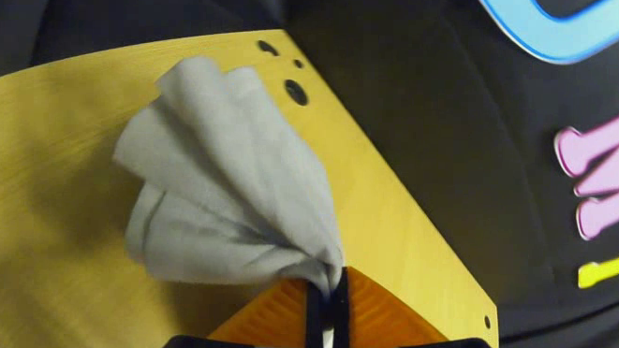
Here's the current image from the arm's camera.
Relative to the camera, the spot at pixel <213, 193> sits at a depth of 12.8 centimetres.
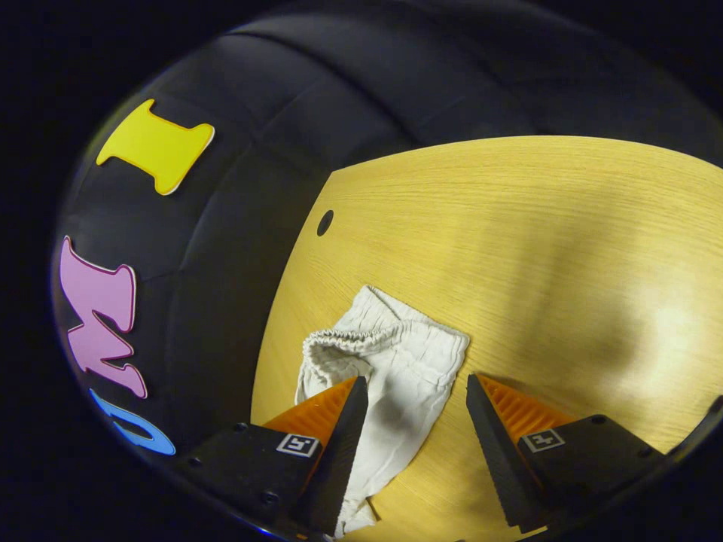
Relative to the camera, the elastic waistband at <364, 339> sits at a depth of 19.0 centimetres.
